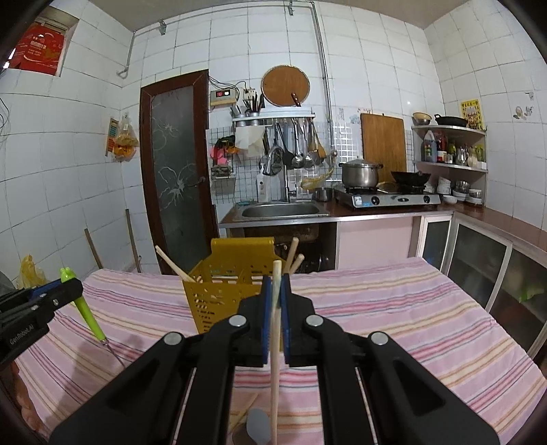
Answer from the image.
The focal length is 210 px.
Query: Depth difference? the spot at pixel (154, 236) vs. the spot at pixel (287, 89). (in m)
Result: The spot at pixel (154, 236) sits deeper in the scene than the spot at pixel (287, 89), by 0.33 meters.
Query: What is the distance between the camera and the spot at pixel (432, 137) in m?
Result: In camera coordinates, the spot at pixel (432, 137) has a depth of 1.29 meters.
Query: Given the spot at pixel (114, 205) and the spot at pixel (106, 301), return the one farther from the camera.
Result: Between the spot at pixel (114, 205) and the spot at pixel (106, 301), the more distant from the lens is the spot at pixel (114, 205).
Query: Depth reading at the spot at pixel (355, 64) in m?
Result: In this image, the depth of the spot at pixel (355, 64) is roughly 1.30 meters.
